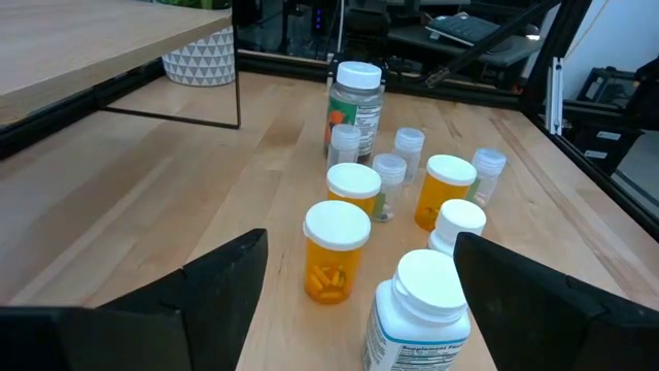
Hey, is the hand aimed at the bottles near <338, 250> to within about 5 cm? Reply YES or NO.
NO

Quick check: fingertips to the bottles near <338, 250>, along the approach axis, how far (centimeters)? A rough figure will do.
Around 10 cm to go.

